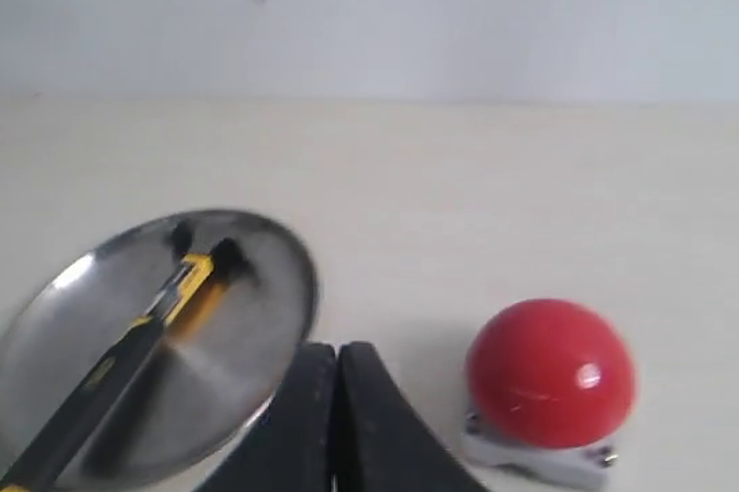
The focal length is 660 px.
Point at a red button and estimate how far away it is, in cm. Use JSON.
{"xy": [549, 366], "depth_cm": 35.4}
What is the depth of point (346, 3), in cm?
65.3
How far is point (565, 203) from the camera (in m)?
0.550
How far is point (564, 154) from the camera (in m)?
0.596
